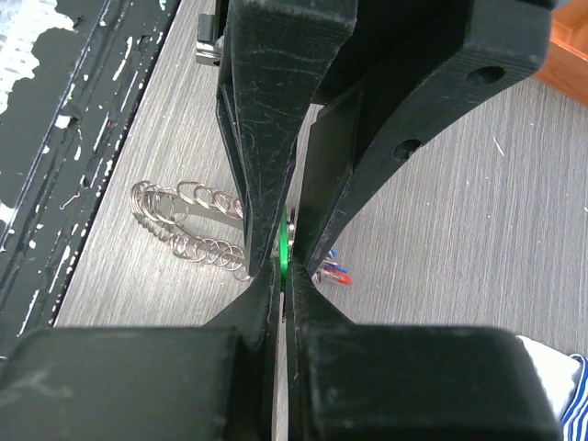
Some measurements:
The point at (130, 86) sits 345 millimetres from the camera.
The camera sees the point at (554, 239) at a depth of 389 millimetres.
For the point at (530, 117) versus the point at (219, 223), the deeper object is the point at (530, 117).
Measured in 3D, the distance from the point at (215, 223) to the point at (200, 203) is 23 millimetres.
